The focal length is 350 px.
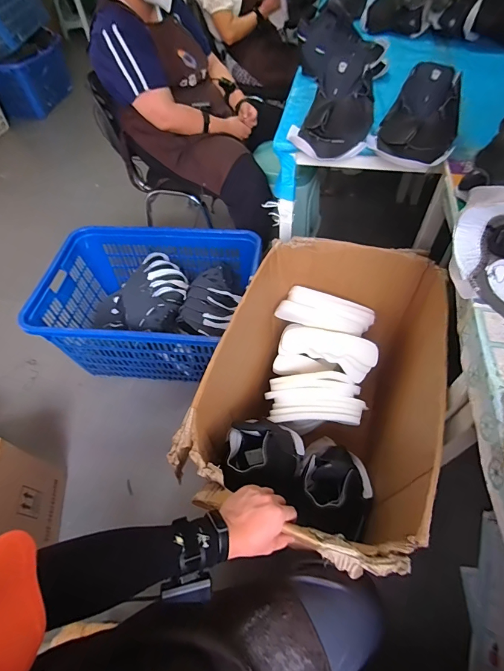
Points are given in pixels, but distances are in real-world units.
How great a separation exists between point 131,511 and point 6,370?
32.28 inches

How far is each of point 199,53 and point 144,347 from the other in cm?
112.1

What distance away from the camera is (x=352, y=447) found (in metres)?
1.277

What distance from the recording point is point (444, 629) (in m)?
1.036

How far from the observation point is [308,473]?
0.851 meters

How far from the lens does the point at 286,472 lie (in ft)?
2.772

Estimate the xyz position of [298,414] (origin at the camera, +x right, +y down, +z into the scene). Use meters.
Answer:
(0.139, 0.233, 1.035)

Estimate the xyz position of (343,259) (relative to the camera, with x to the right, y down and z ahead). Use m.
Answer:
(0.251, -0.208, 0.955)

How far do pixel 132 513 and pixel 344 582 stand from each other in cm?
77.1

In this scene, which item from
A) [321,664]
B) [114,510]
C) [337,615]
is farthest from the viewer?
[114,510]

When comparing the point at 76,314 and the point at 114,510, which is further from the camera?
the point at 76,314

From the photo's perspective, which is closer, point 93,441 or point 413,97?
point 413,97

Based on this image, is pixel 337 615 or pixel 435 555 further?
pixel 435 555

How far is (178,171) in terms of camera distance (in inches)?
51.91

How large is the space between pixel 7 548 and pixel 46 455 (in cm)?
102.0

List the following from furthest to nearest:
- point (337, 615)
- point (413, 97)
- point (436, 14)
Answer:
point (436, 14)
point (413, 97)
point (337, 615)

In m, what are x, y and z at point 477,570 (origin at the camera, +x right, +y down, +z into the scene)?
(0.634, 0.661, 0.981)

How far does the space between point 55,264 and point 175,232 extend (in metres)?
0.445

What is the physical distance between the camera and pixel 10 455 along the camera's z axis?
0.904 m

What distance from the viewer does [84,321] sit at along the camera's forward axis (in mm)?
1407

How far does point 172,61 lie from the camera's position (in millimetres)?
1227

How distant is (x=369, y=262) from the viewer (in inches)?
37.21

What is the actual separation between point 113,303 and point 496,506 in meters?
1.288
